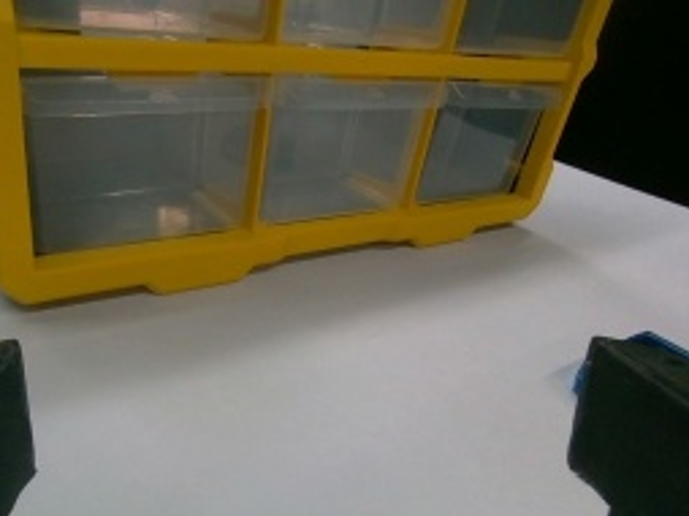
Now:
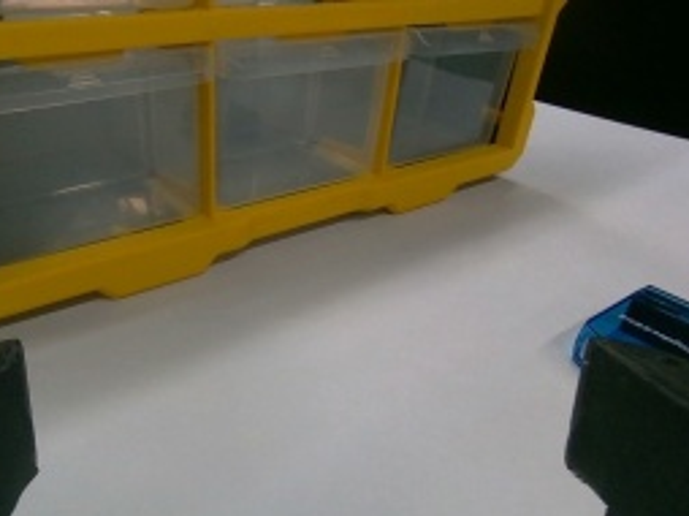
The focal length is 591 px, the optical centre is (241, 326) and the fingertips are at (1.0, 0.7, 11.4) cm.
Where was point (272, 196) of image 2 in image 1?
[308, 218]
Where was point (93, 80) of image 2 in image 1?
[169, 95]
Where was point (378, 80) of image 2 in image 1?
[413, 124]
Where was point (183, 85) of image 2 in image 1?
[243, 109]
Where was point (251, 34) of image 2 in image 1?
[305, 71]
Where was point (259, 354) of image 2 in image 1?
[287, 357]
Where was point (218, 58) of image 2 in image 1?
[277, 88]
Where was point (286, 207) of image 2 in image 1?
[319, 230]
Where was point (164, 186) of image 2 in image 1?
[209, 198]
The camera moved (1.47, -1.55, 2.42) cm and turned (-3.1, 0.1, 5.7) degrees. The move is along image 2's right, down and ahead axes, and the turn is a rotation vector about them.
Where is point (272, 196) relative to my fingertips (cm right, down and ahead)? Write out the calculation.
Same point in image 1: (308, 218)
Lens distortion: small
Without the rotation = (308, 218) rotated by (3.1, -0.1, -5.7) degrees = (295, 178)
Parallax in x = 295 - 272 = 23 px
Pixels from centre = 295 - 241 = 54 px
Depth = (focal length * move right - pixels from centre * move ahead) / parallax = (591 * 1.47 - 54 * 2.42) / 23 = (868.77 - 130.68) / 23 = 738.09 / 23 = 32.1 cm
Right of the camera = (x - centre x) * depth / focal length = (272 - 241) * 32.1 / 591 = 1.7 cm
Down from the camera = (y - centre y) * depth / focal length = (196 - 326) * 32.1 / 591 = -7.1 cm
Offset = (right, down, depth) - fingertips = (1.7, -7.1, 32.1) - (1.0, 0.7, 11.4) = (0.7, -7.8, 20.7) cm
Would closing now pinch that exact spot? no
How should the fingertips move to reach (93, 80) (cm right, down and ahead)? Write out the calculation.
Same point in image 1: (169, 95)
Lens distortion: small
Without the rotation = (169, 95) rotated by (3.1, -0.1, -5.7) degrees = (142, 66)
Parallax in x = 142 - 93 = 49 px
Pixels from centre = 142 - 241 = -99 px
Depth = (focal length * move right - pixels from centre * move ahead) / parallax = (591 * 1.47 - (-99) * 2.42) / 49 = (868.77 - (-239.58)) / 49 = 1108.35 / 49 = 22.6 cm
Right of the camera = (x - centre x) * depth / focal length = (93 - 241) * 22.6 / 591 = -5.7 cm
Down from the camera = (y - centre y) * depth / focal length = (80 - 326) * 22.6 / 591 = -9.4 cm
Offset = (right, down, depth) - fingertips = (-5.7, -9.4, 22.6) - (1.0, 0.7, 11.4) = (-6.7, -10.1, 11.2) cm
Would closing now pinch that exact spot? no
